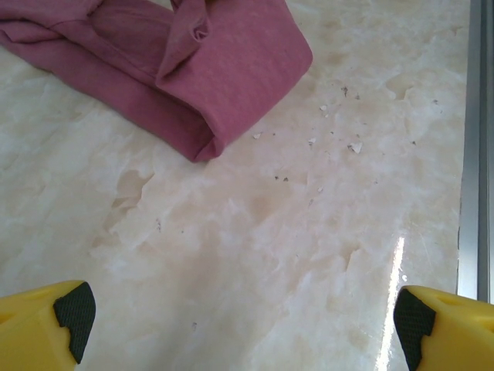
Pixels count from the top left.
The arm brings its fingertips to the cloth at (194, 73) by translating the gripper 3.9 cm to the left, 4.9 cm up and 18.0 cm forward.
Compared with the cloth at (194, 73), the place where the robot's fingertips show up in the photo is lower.
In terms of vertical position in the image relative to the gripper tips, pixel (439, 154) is further up.
